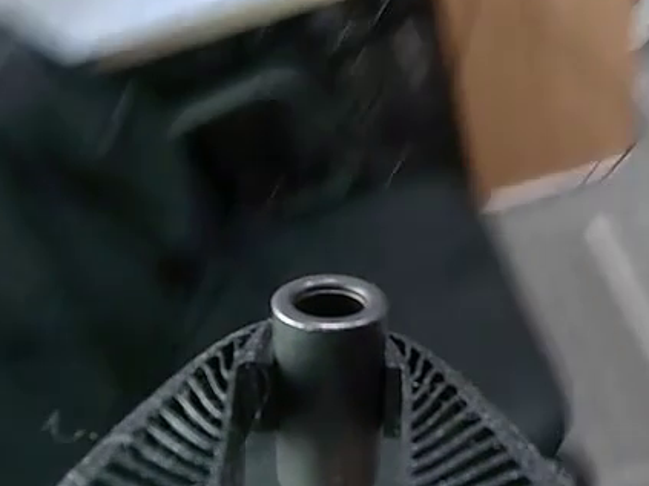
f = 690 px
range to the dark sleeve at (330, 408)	12.3cm
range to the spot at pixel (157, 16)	68.5cm
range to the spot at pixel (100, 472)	9.4cm
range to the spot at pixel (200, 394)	11.0cm
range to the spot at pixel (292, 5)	67.1cm
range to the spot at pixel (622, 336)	110.1cm
